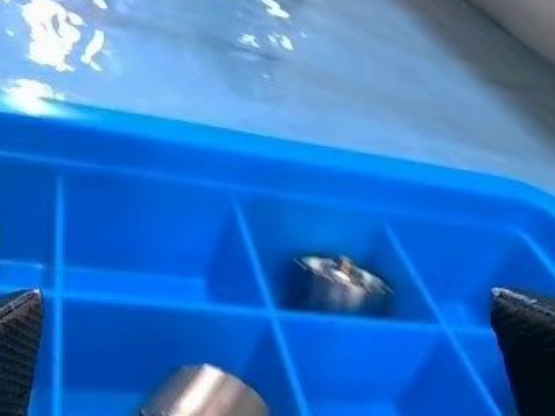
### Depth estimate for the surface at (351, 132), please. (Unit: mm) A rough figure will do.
362 mm, roughly.

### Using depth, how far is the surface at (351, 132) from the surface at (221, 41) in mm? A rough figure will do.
Best guess: 111 mm.

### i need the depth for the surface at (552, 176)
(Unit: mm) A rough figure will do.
Its depth is about 409 mm.

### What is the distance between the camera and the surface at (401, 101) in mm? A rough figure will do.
Around 433 mm.

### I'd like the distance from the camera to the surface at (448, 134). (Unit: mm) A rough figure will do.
I'd estimate 412 mm.

